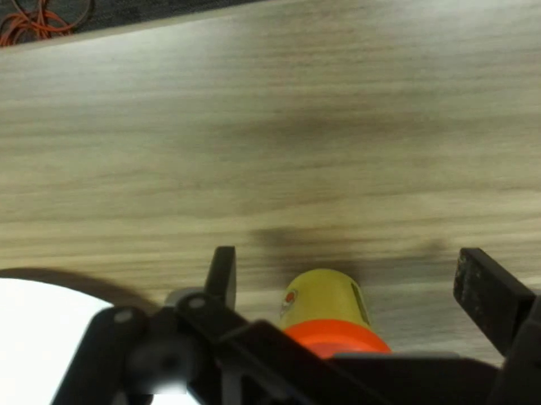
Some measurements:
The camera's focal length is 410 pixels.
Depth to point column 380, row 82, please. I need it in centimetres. Around 16.1 cm.
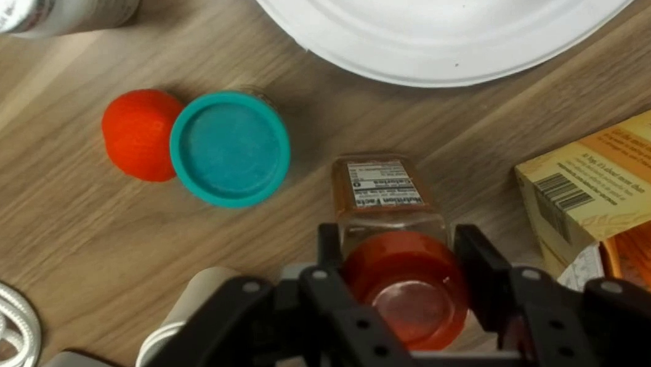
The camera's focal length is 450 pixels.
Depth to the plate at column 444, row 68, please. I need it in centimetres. Around 21.2 cm.
